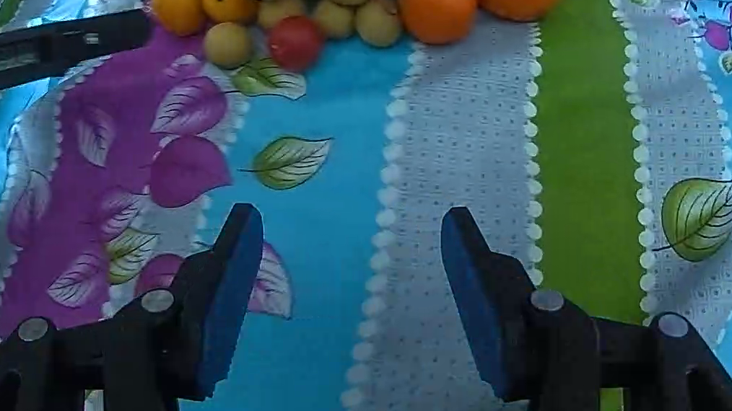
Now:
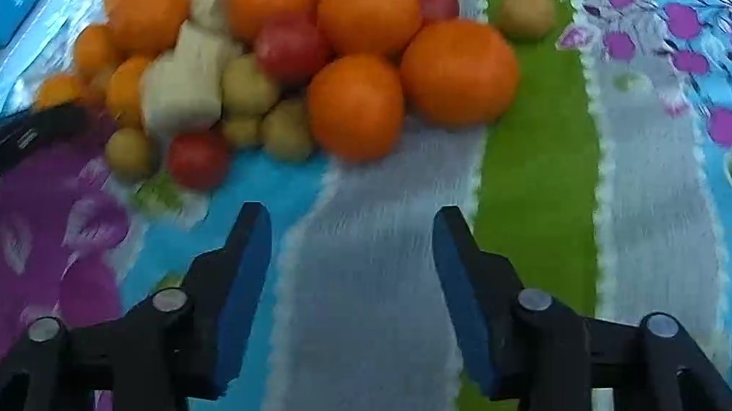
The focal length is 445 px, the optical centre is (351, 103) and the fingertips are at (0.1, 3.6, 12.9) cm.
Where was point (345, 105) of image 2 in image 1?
out of view
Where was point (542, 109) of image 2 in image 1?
[578, 12]
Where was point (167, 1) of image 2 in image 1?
out of view
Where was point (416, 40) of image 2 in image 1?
out of view
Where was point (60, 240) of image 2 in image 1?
[148, 128]
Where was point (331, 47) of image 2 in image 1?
out of view
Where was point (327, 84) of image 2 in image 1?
out of view
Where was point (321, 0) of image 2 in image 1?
out of view
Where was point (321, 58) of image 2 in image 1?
out of view
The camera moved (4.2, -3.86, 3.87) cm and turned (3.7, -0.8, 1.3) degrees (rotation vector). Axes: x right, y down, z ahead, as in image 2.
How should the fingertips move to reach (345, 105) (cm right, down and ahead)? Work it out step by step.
In image 1: out of view, so can't triangulate
Depth by eye ≈ 15.6 cm
Right of the camera = (x - centre x) · depth / focal length = (345 - 351) · 15.6 / 445 = -0.2 cm
Down from the camera = (y - centre y) · depth / focal length = (105 - 103) · 15.6 / 445 = 0.1 cm
From the fingertips = (right, down, depth) - fingertips = (-0.2, 0.1, 15.6) - (0.1, 3.6, 12.9) = (-0.3, -3.5, 2.7) cm
Between the fingers? no
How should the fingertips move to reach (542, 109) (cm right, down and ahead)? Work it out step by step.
In image 1: (578, 12)
Lens distortion: too large to triangulate
Depth by eye ≈ 16.5 cm
Right of the camera ≈ 7.6 cm
Down from the camera ≈ 0.2 cm
From the fingertips = (right, down, depth) - fingertips = (7.6, 0.2, 16.5) - (0.1, 3.6, 12.9) = (7.5, -3.4, 3.6) cm
Between the fingers? no
